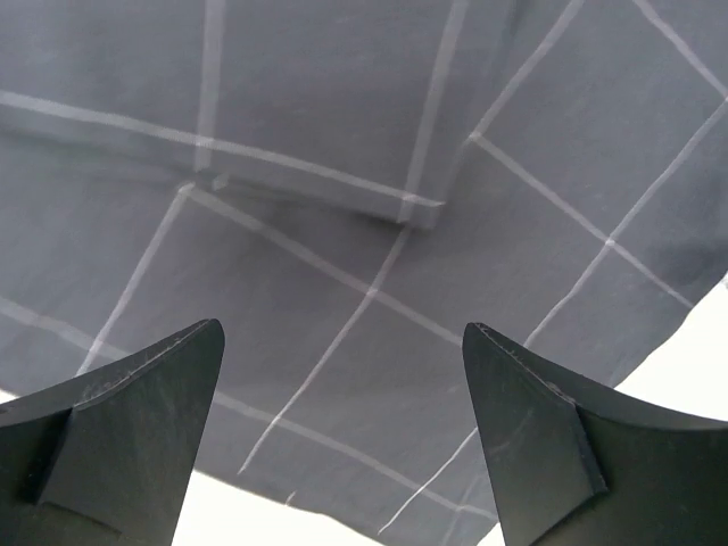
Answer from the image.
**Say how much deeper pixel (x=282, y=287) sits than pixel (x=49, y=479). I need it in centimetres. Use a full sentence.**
The front-to-back separation from pixel (x=49, y=479) back to pixel (x=282, y=287) is 14.8 centimeters.

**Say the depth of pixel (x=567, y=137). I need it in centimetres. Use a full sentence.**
Pixel (x=567, y=137) appears at a camera distance of 21.5 centimeters.

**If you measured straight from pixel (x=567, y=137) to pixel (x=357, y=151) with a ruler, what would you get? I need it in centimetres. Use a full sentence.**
The distance separating pixel (x=567, y=137) and pixel (x=357, y=151) is roughly 10.4 centimeters.

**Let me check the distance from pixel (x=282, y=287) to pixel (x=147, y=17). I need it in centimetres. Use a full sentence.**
A straight line from pixel (x=282, y=287) to pixel (x=147, y=17) would be 12.3 centimeters long.

